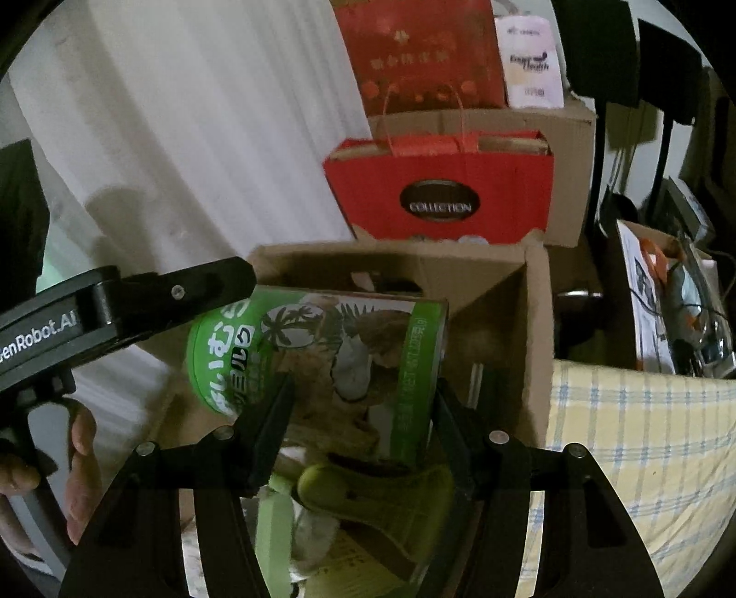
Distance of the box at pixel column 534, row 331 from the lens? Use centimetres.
approx. 11.4 centimetres
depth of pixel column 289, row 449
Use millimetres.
approx. 190 millimetres
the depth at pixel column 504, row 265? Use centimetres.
approx. 14.7 centimetres
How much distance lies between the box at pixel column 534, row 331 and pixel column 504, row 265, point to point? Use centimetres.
approx. 4.8 centimetres
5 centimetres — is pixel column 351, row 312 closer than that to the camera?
nope
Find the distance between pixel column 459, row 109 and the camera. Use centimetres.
approx. 32.5 centimetres
